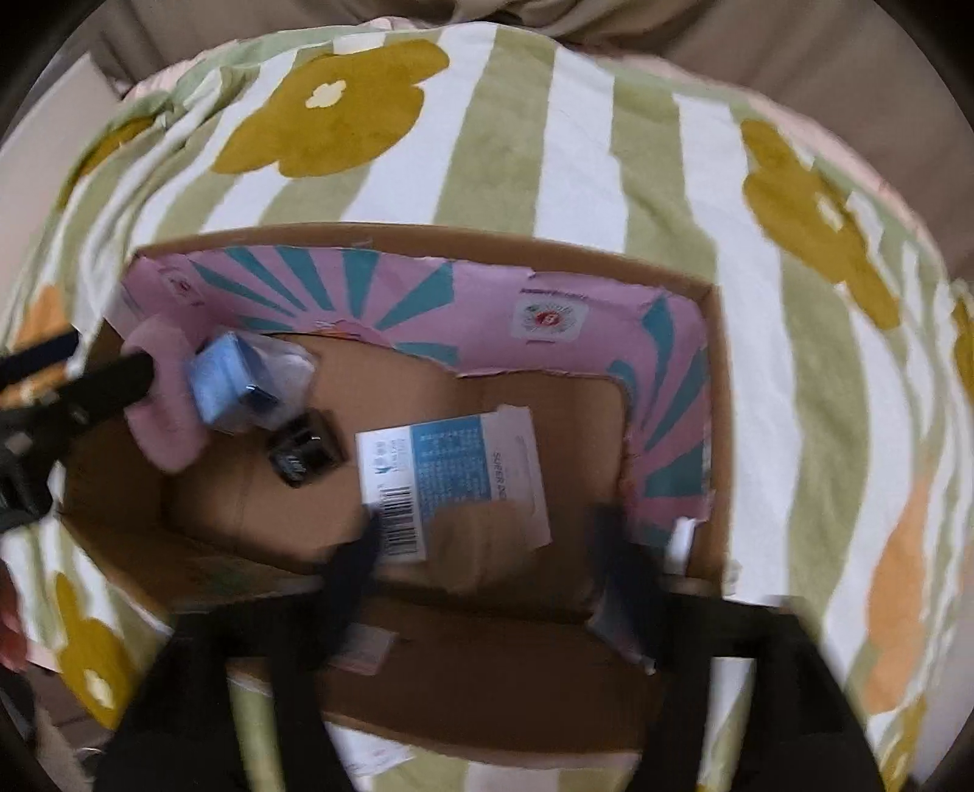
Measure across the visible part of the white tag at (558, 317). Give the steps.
Real span ≈ 2.9 cm
Endpoints: (513, 314), (585, 319)
Span in the image = √((585 − 513)² + (319 − 314)²) = 72 px
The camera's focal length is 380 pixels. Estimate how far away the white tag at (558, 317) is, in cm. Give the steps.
Depth = focal length × real span / span in the image = 380 × 2.9 / 72 = 15.3 cm
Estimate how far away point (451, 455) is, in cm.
17.4
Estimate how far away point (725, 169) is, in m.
0.236
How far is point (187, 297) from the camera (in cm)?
17.3
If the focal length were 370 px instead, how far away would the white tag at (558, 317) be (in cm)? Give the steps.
Depth = focal length × real span / span in the image = 370 × 2.9 / 72 = 14.9 cm
